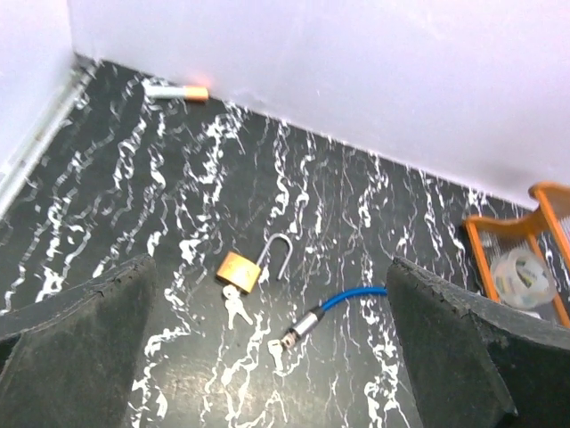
> depth from camera for pixel (191, 21)
In cm, please. Round it.
about 67 cm
> Now find how far pixel (250, 152) is from pixel (276, 289). In cm, please. Round it.
about 28 cm
> Pixel (20, 216) is how far from the camera? In cm, please. Round it.
about 53 cm
> Between pixel (276, 289) and pixel (134, 273), which is nearer the lens?
pixel (134, 273)
> If you stretched a string from pixel (191, 21) straight to pixel (167, 144), how long would it be? In cm, please. Round it.
about 22 cm
> Work out how far pixel (167, 144) is from the camera's viewpoint. In cm, please. Round it.
about 68 cm
> Find the distance between pixel (134, 273) and pixel (20, 216). In cm, please. Round it.
about 52 cm
